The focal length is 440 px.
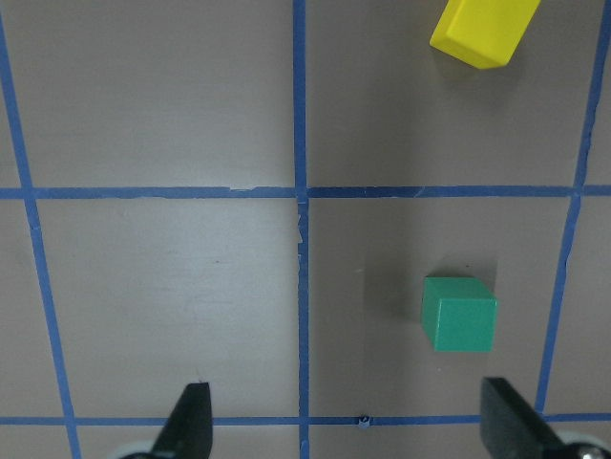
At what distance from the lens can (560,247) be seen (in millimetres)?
402

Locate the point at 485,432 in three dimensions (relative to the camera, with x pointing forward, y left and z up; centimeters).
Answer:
(14.1, -5.7, -6.4)

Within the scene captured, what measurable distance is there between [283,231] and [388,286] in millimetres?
110

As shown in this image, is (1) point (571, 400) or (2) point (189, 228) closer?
(2) point (189, 228)

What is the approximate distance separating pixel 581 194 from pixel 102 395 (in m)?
0.49

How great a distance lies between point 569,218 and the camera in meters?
0.40

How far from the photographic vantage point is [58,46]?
1.158 feet

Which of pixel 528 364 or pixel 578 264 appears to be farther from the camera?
pixel 528 364

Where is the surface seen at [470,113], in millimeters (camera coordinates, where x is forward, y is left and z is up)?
(369, -135, 98)

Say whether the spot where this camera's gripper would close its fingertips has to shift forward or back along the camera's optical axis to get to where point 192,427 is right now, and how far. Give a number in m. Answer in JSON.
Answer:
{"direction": "back", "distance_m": 0.037}

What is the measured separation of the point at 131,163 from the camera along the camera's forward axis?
38.0cm

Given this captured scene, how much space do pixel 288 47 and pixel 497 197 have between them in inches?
8.64

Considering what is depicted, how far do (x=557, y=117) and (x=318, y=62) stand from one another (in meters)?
0.20

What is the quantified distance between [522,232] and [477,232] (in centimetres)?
4.1

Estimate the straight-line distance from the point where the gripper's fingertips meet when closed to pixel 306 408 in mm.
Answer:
315

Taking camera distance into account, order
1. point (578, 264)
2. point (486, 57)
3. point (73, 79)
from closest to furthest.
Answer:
point (486, 57)
point (73, 79)
point (578, 264)

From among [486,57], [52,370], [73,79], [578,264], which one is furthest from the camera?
[52,370]

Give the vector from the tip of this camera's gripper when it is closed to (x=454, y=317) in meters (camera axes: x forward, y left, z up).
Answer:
(0.206, -0.109, -0.014)

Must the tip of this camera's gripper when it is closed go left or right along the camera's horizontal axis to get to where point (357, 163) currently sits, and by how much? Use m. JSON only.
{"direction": "right", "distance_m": 0.030}

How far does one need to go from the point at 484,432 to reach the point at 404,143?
10.74 inches

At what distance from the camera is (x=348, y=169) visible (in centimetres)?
38.2

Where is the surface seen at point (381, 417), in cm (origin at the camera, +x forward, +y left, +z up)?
(45.3, -7.5, -19.0)

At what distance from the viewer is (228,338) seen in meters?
0.43

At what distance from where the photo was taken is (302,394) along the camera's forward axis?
1.460 feet

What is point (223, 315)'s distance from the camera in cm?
42.0

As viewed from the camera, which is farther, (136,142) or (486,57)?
(136,142)

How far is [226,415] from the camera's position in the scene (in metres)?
0.45
